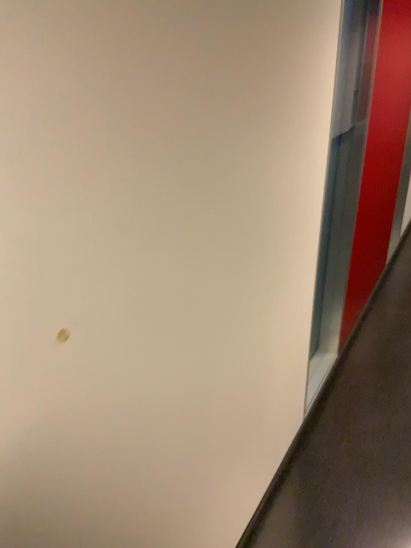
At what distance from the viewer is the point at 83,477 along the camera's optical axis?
618mm

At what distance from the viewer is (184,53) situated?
24.3 inches

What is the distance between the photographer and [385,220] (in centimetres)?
231

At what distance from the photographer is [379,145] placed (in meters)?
2.00

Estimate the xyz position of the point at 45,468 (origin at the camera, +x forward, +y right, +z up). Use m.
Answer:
(0.55, -0.19, -0.24)

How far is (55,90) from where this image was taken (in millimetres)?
453

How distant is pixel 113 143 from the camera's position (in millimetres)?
541

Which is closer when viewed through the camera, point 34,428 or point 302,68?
point 34,428

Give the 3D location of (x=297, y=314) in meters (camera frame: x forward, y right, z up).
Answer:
(1.39, 0.28, -0.14)

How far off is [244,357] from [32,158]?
0.74 metres

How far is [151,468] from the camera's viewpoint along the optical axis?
78 centimetres

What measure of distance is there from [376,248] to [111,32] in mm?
2184

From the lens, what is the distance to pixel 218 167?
77cm

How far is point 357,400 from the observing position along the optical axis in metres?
1.96

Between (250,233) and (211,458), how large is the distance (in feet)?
1.65

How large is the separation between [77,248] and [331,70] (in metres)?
0.94

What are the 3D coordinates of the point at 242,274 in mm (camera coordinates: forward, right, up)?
(947, 77, -12)

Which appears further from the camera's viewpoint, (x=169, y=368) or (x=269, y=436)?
(x=269, y=436)

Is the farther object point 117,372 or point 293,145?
point 293,145

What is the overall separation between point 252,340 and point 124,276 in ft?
1.79

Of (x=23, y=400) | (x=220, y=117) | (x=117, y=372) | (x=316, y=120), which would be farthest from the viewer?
(x=316, y=120)

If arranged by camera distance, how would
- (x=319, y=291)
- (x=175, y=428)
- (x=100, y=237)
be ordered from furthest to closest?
(x=319, y=291) > (x=175, y=428) > (x=100, y=237)

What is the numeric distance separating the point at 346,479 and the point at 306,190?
1.03 meters
